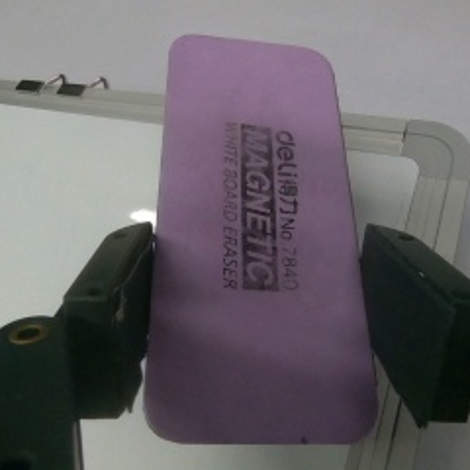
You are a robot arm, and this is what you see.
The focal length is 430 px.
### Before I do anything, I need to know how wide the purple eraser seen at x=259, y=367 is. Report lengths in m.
0.045

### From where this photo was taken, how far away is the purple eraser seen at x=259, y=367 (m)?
0.086

